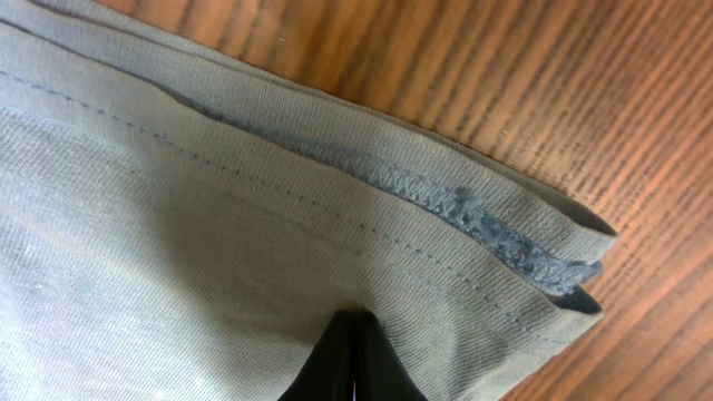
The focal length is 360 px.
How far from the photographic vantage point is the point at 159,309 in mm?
93

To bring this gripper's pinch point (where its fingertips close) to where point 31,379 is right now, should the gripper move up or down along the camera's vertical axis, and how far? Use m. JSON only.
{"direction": "down", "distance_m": 0.018}

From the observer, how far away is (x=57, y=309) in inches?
3.71

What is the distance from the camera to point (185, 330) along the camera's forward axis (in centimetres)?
9.6

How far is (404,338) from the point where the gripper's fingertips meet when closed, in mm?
14

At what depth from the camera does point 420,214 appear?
0.266 ft

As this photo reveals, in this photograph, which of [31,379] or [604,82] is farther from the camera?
[31,379]

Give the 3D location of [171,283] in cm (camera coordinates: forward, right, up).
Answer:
(8.9, -4.5, -2.1)

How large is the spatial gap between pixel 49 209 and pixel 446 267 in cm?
9.2

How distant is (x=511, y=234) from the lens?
82 mm

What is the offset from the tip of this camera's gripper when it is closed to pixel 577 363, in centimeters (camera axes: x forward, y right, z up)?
(0.8, 6.5, -1.3)

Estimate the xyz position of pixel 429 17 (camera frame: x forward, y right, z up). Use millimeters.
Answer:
(67, 14, 34)

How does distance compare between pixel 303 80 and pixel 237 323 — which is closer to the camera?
pixel 303 80

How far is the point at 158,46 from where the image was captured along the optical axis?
0.226 feet

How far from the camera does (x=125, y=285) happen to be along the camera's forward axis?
9.0cm

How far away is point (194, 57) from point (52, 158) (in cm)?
3.9

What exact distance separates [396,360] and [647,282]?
74 millimetres

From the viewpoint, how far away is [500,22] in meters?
0.068

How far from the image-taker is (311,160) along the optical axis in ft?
0.252

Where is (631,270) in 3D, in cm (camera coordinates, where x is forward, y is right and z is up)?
(9.1, 7.0, -1.8)

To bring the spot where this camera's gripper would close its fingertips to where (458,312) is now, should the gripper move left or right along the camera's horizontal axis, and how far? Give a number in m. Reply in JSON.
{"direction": "right", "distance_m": 0.026}

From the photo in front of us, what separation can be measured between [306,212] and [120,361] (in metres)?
0.074

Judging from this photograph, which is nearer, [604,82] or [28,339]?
[604,82]

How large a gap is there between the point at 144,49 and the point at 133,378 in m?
0.091

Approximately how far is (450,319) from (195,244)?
0.065m
